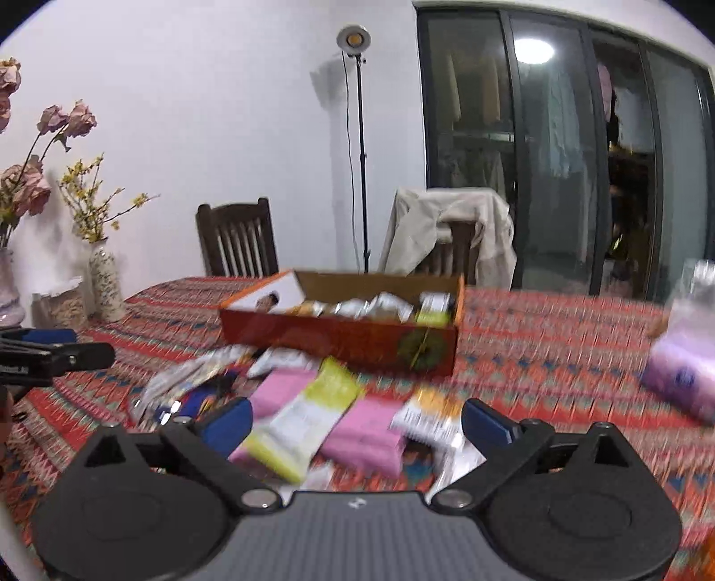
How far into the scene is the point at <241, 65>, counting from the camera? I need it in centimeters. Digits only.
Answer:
100.9
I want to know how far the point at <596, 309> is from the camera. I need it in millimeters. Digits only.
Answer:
558
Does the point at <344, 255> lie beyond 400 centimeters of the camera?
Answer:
no
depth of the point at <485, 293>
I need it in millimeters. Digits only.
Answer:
674
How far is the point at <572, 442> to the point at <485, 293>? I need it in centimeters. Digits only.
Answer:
64.2
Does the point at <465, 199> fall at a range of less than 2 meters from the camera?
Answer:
yes
